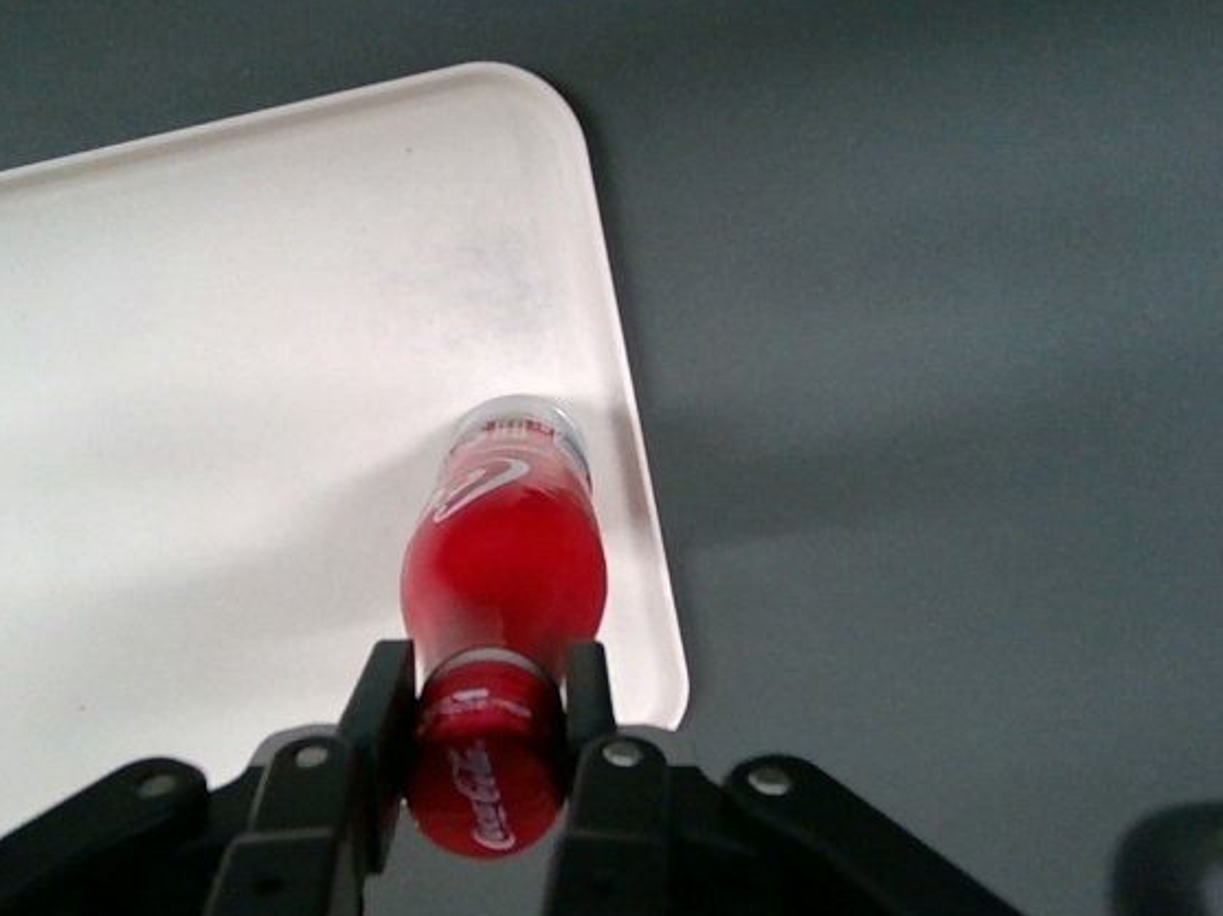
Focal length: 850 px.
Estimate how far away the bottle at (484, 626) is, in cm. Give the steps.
True size ≈ 4.1 cm
Opposite edges: (407, 626), (596, 626)
Size in the image = 596 − 407 = 189 px
Distance from the camera = focal length × true size ÷ size in the image = 850 × 4.1 ÷ 189 = 18.4 cm
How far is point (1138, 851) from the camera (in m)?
0.349
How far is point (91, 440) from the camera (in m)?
0.313
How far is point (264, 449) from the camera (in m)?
0.313
